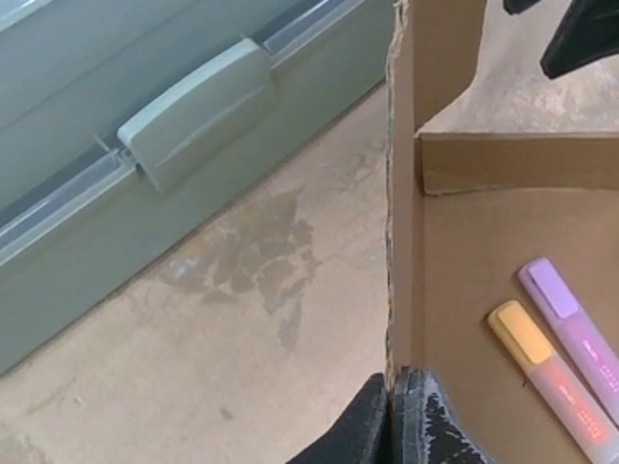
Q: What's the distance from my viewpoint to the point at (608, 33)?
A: approx. 33.2 centimetres
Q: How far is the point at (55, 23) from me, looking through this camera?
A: approx. 35.6 centimetres
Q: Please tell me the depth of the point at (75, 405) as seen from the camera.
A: approx. 46.5 centimetres
